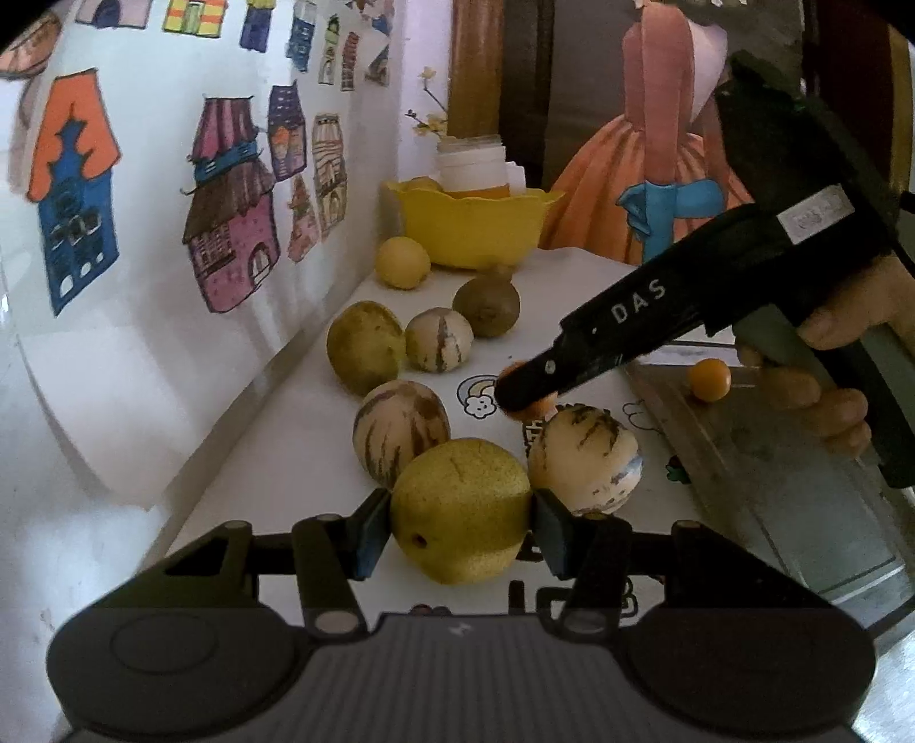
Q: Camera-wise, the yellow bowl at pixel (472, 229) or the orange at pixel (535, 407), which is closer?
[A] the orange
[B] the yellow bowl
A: A
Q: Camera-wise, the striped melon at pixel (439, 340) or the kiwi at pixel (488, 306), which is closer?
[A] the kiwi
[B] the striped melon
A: B
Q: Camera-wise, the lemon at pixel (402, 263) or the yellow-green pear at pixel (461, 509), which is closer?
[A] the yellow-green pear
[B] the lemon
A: A
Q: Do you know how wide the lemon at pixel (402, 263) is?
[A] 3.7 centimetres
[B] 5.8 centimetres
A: B
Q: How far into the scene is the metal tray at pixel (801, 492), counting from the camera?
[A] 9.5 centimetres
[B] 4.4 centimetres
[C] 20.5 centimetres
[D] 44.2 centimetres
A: C
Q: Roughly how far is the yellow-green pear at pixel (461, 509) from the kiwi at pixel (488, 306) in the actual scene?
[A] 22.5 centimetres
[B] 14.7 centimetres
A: A
